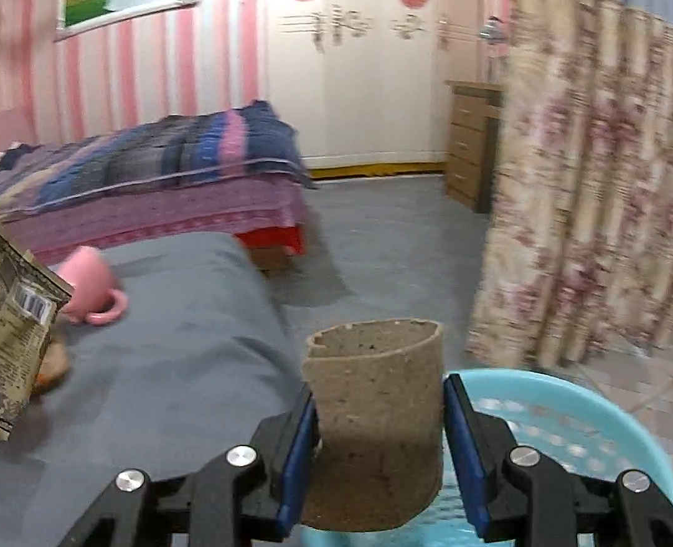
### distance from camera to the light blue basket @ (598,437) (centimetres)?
23.6

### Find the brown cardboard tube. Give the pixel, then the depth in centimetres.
(377,424), 10.0 centimeters

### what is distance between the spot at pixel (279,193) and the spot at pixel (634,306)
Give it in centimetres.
116.5

